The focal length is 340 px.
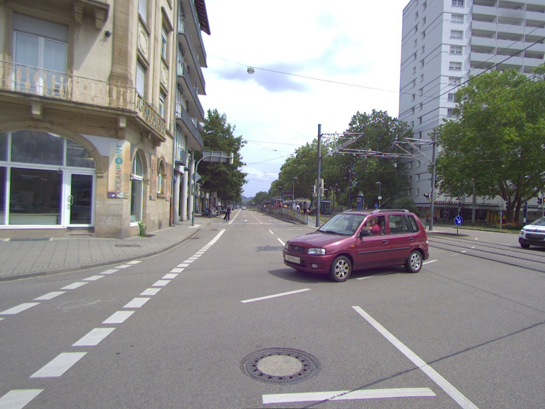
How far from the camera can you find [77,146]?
42.5 feet

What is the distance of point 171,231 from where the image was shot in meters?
17.7

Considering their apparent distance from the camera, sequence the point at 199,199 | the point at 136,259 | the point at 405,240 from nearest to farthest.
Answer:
the point at 405,240 < the point at 136,259 < the point at 199,199

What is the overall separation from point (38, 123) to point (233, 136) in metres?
33.8

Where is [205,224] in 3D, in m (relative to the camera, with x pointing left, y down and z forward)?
(4.87, 1.42, 24.95)

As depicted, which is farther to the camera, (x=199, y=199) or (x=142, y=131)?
(x=199, y=199)

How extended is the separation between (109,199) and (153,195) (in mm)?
5074

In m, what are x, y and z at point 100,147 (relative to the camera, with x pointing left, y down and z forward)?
(6.56, -2.09, 13.08)

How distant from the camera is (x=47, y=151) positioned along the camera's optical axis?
12507 millimetres

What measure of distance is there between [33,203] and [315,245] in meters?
13.0

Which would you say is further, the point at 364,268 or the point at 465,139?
the point at 465,139

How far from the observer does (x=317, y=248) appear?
7.46 m

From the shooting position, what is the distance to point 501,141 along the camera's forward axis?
40.2 m

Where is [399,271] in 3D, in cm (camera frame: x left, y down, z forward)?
(-312, 157, 811)

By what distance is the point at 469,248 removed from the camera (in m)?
12.8

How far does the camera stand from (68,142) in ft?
42.0

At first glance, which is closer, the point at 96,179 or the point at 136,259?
the point at 136,259

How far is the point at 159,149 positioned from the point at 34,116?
7.50 meters

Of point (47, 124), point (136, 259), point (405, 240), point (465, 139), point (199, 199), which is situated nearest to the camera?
point (405, 240)

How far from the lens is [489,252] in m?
11.8

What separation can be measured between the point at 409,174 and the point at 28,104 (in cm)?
6943

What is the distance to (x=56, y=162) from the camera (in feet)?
41.4

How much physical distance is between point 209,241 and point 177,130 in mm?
13353
